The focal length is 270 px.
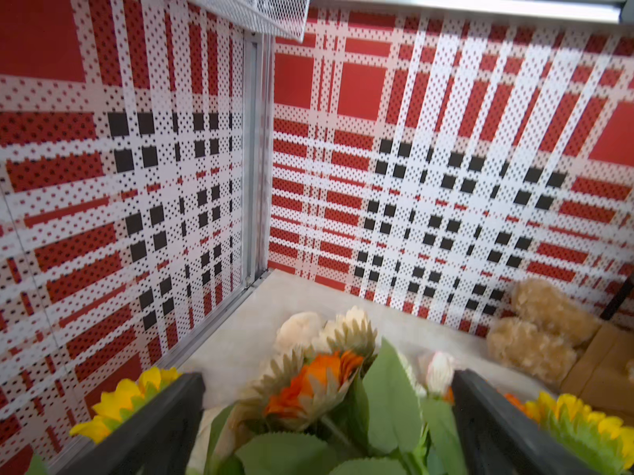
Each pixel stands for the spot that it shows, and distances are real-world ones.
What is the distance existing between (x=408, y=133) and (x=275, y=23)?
0.782 feet

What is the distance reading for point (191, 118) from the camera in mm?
355

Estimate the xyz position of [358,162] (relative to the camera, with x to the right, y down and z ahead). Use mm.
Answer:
(73, -123, 462)

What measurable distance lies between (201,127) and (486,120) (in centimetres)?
40.7

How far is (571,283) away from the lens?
0.429m

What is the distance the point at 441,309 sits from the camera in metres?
0.523

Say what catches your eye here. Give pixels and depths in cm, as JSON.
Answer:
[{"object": "orange sunflower", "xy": [313, 390], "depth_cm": 24.5}]

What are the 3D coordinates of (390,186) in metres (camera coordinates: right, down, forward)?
(0.129, -0.084, 0.462)

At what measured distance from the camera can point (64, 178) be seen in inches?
9.50

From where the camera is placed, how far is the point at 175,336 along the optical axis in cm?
43.9

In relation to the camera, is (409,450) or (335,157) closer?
(409,450)

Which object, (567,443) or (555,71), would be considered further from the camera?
(555,71)

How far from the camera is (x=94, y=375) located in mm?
320

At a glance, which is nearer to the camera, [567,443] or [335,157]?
[567,443]

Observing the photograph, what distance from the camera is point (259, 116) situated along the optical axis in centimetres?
46.2

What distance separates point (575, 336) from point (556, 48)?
0.360 meters

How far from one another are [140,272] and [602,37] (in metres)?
0.622

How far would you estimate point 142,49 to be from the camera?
273 millimetres
